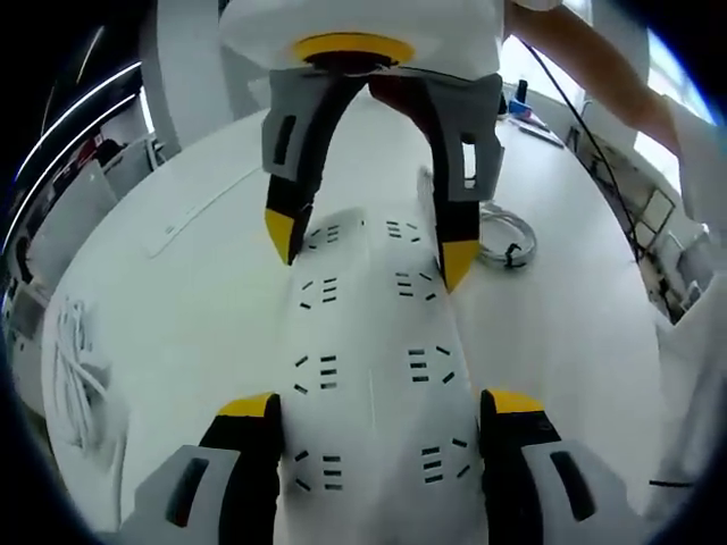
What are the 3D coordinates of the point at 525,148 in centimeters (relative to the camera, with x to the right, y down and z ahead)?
(34.3, -30.7, 39.9)

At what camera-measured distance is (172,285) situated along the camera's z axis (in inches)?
6.81

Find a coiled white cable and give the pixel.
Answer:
(508,239)

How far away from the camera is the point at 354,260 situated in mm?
142

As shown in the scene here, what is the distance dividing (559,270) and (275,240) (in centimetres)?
23.9

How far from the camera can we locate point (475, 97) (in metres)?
0.071

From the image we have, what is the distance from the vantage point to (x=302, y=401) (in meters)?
0.092

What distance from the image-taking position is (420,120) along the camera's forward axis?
0.308 ft

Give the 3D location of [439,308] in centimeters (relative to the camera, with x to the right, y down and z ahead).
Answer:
(3.6, 1.3, 12.9)

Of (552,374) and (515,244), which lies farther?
(515,244)

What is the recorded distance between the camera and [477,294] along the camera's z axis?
0.162 meters

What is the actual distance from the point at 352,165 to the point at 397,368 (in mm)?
275

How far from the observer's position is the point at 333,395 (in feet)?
0.302

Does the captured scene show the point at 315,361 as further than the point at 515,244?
No

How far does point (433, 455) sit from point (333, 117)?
0.521 feet

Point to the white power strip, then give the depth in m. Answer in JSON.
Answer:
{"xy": [369, 375], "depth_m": 0.099}

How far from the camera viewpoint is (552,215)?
23.0 cm

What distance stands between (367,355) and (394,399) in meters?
0.024

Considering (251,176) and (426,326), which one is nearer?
(426,326)
